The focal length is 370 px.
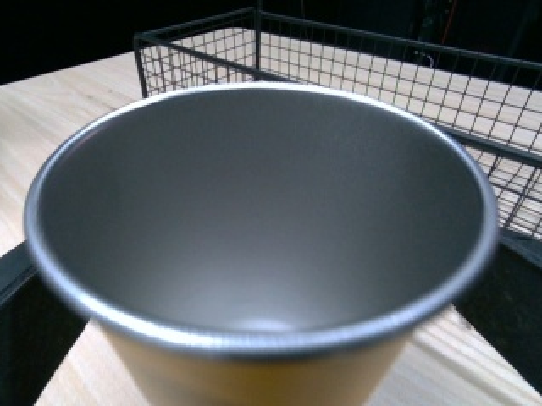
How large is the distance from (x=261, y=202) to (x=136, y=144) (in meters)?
0.045

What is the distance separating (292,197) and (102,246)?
0.060 m

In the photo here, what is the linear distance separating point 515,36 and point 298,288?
1819mm

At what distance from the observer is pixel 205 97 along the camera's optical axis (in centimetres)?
10.5

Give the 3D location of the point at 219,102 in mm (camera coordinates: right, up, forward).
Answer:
(-15, 30, 107)

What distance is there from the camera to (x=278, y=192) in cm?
12.0

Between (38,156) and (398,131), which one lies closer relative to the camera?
(398,131)

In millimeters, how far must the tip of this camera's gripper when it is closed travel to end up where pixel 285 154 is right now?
22

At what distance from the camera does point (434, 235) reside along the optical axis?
0.263ft

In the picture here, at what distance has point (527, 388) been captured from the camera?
156mm

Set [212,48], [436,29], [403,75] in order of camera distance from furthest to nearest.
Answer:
[436,29] > [212,48] > [403,75]

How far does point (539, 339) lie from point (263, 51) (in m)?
0.521

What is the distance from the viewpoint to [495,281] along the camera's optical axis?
0.078 m

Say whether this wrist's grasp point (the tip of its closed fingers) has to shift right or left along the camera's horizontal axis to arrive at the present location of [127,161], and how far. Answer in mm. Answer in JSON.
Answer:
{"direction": "left", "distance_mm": 36}

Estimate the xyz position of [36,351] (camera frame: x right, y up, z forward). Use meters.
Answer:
(-0.042, -0.027, 0.062)

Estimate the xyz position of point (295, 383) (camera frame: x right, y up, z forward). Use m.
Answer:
(0.003, -0.023, 0.048)

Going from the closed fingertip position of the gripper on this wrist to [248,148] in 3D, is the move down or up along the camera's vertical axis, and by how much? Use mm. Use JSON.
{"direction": "up", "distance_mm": 24}

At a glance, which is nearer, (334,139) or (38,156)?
(334,139)

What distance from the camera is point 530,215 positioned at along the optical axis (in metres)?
0.243

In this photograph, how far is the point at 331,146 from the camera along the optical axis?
4.25 inches

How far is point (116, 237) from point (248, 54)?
47.6 cm

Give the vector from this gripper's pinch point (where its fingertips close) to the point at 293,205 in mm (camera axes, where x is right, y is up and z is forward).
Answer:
(8, 6, 8)

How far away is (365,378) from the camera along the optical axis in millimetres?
56

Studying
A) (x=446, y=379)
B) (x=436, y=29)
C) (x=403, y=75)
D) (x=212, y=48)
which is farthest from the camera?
(x=436, y=29)

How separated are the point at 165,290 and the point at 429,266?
7.8cm

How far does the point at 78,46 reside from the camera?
36.52 inches
